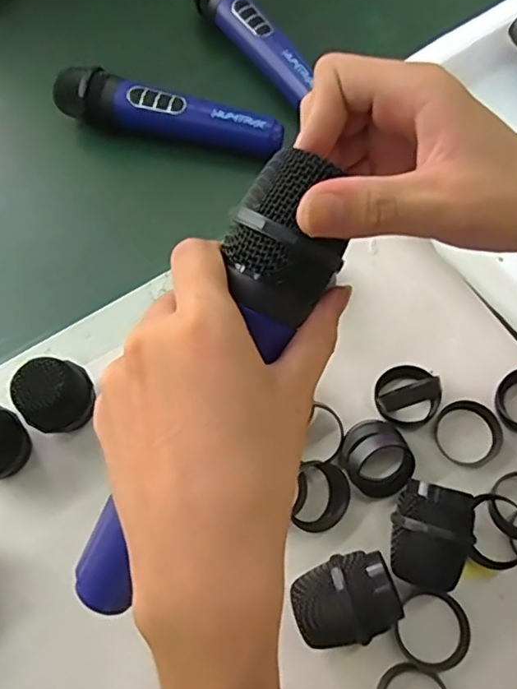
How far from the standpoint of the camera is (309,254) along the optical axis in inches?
8.33

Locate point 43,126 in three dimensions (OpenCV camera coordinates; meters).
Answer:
(-0.231, -0.234, 0.619)

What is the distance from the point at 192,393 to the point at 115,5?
1.995ft

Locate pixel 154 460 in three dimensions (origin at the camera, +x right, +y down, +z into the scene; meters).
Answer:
(-0.034, 0.038, 0.189)

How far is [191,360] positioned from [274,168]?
8.3 centimetres

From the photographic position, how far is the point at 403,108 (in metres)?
0.223

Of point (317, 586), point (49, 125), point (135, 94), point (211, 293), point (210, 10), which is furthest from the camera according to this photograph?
point (49, 125)

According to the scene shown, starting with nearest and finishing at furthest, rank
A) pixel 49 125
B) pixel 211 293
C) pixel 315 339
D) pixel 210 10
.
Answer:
pixel 211 293
pixel 315 339
pixel 210 10
pixel 49 125

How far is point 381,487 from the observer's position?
381 millimetres

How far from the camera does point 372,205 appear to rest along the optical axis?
201mm

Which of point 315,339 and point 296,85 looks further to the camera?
point 296,85

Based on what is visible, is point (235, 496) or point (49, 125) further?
point (49, 125)

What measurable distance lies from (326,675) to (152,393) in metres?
0.253

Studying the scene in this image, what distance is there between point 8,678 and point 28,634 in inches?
0.97

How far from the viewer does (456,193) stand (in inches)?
8.22

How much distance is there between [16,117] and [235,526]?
58.0 cm

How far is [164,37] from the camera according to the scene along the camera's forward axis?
620 millimetres

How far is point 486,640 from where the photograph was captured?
13.75 inches

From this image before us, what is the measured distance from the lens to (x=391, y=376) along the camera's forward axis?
15.94 inches

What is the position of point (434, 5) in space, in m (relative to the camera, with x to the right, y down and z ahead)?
(0.183, -0.353, 0.593)

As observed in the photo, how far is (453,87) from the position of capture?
22.4cm

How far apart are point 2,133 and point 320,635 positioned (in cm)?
56.3

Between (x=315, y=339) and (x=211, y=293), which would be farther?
(x=315, y=339)
